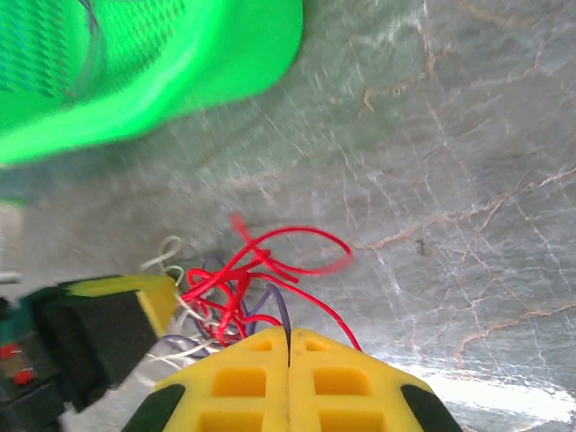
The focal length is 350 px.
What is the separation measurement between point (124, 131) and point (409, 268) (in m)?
0.133

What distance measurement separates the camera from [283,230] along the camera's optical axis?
7.89 inches

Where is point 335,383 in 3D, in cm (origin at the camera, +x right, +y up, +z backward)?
(0.9, -3.5, -7.2)

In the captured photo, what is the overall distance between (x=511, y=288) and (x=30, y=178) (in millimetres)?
413

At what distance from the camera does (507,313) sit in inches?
5.76

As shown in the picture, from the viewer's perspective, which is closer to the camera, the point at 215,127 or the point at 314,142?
the point at 314,142

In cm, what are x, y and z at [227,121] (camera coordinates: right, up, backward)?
(-3.9, 5.6, -21.5)

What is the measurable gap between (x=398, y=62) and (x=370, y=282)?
0.346ft

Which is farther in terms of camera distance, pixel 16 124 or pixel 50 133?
pixel 16 124

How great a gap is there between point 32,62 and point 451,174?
292 mm

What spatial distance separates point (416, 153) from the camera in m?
0.161

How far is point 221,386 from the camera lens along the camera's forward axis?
0.230 ft

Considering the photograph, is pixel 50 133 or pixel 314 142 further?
pixel 314 142

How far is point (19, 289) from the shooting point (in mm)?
378

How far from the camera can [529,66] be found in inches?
5.37

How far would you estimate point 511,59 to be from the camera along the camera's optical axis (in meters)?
0.139

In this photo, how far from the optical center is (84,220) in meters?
0.304
